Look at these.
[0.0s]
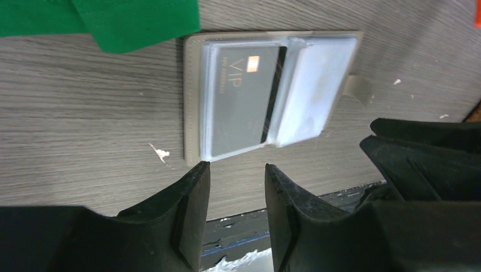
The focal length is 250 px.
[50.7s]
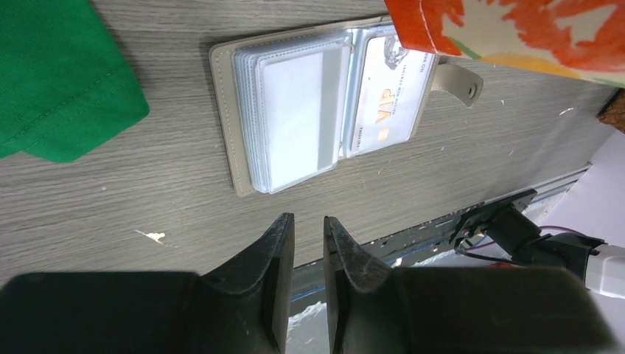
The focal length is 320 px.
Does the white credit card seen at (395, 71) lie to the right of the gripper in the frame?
yes
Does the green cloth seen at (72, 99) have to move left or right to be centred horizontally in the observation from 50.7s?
right
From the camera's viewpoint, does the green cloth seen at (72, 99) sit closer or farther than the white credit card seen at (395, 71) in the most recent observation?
closer
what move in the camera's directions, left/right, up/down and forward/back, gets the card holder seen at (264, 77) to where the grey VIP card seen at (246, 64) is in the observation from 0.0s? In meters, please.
left by 0.013, up by 0.005, back by 0.014
